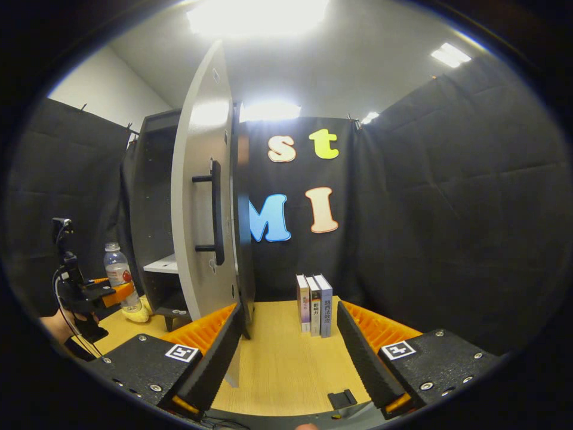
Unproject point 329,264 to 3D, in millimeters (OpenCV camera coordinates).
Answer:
(246, 321, 1036)

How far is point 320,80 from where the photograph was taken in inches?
67.51

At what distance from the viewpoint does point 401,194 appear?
0.788 metres

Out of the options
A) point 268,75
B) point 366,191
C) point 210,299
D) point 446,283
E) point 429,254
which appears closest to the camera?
point 210,299

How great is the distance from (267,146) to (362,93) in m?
1.864

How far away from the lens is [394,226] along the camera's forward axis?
2.724ft

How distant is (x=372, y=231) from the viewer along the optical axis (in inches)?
38.55

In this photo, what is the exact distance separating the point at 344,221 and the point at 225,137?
850 mm

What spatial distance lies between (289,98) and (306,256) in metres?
2.279

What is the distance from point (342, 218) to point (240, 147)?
744 mm

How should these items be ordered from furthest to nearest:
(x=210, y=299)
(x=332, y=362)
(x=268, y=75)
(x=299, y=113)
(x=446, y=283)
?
(x=299, y=113) > (x=268, y=75) > (x=446, y=283) > (x=332, y=362) > (x=210, y=299)

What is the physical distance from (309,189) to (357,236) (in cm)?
42.4

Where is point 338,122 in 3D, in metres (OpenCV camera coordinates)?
(0.362, -0.745, 1.181)

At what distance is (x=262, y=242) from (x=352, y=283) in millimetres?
608

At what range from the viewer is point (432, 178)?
2.022 ft

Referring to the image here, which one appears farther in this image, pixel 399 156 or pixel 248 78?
pixel 248 78

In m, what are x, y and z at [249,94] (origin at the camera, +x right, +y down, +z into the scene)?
(-0.485, -1.760, 1.969)

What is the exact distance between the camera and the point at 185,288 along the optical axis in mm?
171

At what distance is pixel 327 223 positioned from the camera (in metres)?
1.064

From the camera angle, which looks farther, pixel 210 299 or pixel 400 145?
pixel 400 145

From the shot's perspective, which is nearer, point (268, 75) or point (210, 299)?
point (210, 299)

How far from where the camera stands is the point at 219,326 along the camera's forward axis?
0.106 metres

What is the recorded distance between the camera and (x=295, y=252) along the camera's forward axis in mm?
1043
